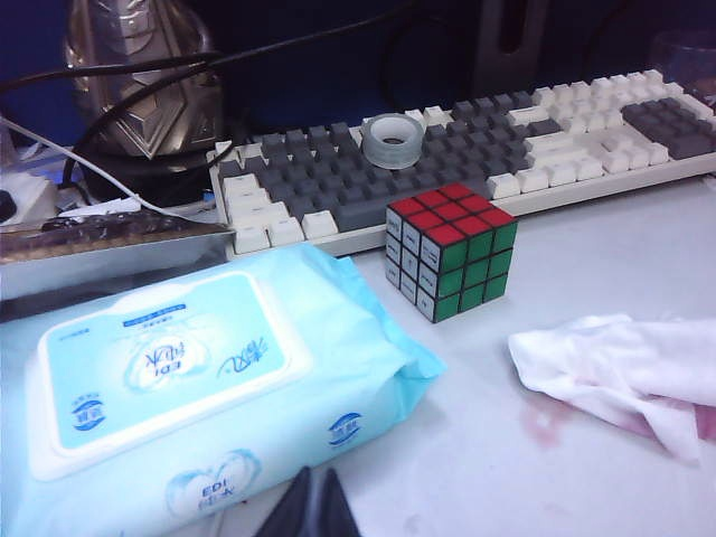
From the camera, how far is the light-blue plastic wipes packet near <191, 386> in meters? Return JSON.
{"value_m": 0.204}
From where the camera stands, is the spot at pixel <620, 19> or the spot at pixel <111, 489> closer? Return JSON.
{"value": "spot at pixel <111, 489>"}
I need the actual distance from the spot at pixel <71, 446> to the light-blue plastic wipes packet near <191, 386>, not the on-screen one. Measure in meters. Return JSON.
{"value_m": 0.045}
The spot at pixel <71, 446> — depth in meters? Return JSON.
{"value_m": 0.185}
please estimate depth for the spot at pixel <421, 269>
Measure in meters. Return JSON.
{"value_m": 0.301}
How far apart are the spot at pixel <620, 19> and the spot at pixel <250, 220> in real space, point to point in meters? Return JSON.
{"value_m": 0.455}
Tell me the distance from the camera to the spot at pixel <224, 308>. Measure in meters. Return JSON.
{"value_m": 0.237}
